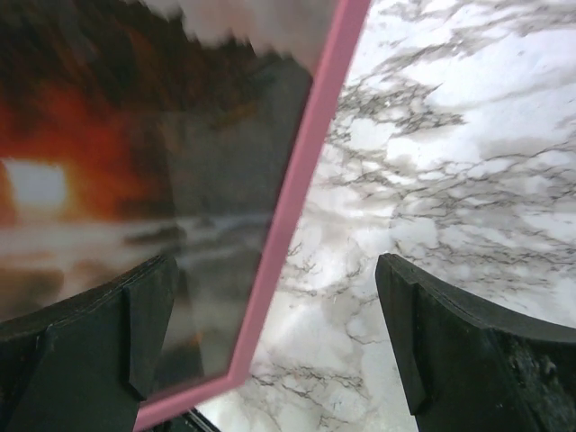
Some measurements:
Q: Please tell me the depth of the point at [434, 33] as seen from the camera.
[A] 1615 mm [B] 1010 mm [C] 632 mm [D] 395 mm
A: D
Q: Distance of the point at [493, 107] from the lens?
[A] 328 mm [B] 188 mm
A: A
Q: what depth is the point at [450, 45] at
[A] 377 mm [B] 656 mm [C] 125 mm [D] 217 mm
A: A
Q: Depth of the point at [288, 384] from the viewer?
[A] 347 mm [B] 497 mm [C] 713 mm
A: A
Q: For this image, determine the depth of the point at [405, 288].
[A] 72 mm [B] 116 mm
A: B
